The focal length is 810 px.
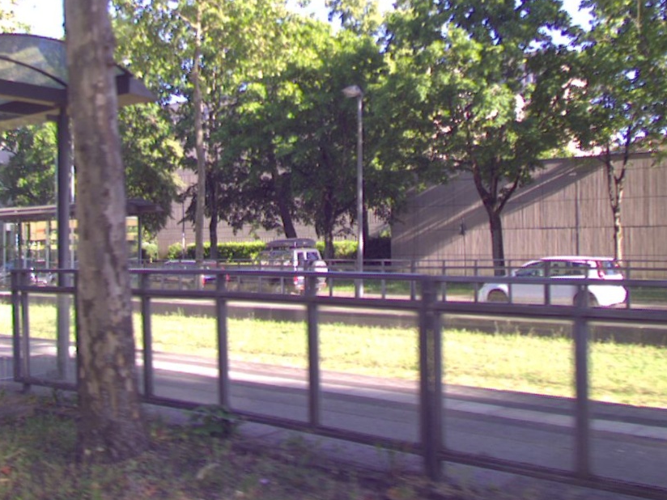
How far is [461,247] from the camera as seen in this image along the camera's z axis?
42271 mm

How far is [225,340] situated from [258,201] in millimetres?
37198

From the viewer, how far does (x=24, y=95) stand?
631cm

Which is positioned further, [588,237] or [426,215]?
[426,215]

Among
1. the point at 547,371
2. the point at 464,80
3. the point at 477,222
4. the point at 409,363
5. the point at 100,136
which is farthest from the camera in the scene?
the point at 477,222

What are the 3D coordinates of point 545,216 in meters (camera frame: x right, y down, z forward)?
(10.15, -1.59, 39.79)

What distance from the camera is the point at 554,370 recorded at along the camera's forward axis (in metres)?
9.40

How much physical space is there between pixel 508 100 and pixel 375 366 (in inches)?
727

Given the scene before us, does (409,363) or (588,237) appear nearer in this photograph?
(409,363)

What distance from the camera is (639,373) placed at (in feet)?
30.3

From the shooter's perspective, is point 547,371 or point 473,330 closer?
point 547,371

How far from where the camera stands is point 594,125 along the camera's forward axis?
101ft

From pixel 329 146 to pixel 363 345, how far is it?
2352 centimetres

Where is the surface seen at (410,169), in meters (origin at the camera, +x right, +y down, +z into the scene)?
(3.43, -3.54, 36.67)

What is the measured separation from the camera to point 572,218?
3903 cm

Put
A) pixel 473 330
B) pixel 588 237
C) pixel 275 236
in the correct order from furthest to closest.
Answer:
1. pixel 275 236
2. pixel 588 237
3. pixel 473 330

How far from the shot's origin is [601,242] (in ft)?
126

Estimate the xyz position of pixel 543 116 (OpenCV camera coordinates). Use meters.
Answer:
(8.50, -5.33, 33.50)

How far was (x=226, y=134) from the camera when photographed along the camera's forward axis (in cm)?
3761

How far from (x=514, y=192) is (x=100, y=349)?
23781 millimetres

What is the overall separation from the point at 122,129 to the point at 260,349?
7.45m

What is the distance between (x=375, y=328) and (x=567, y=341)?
348 centimetres

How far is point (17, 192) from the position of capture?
4409cm
